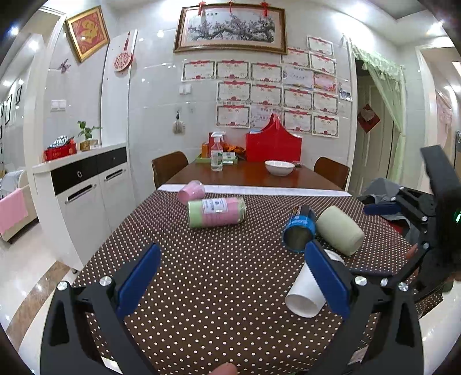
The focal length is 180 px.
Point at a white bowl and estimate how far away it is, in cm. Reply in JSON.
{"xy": [279, 167], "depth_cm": 88.1}
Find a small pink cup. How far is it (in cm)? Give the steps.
Position in the image: (192, 192)
Edge pixels: (177, 197), (204, 187)
Span in the image = sqrt((204 - 177)**2 + (197 - 187)**2) = 29 px
Physical span ~ 9.1 cm
Depth = focal length * physical span / span in the image = 180 * 9.1 / 29 = 56.5 cm
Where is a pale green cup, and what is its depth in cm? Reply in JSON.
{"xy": [340, 231], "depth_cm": 31.2}
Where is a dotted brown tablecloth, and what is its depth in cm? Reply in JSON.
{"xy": [219, 277], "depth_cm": 27.7}
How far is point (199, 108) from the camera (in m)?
1.316
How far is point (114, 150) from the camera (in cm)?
122.4
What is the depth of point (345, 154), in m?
1.418
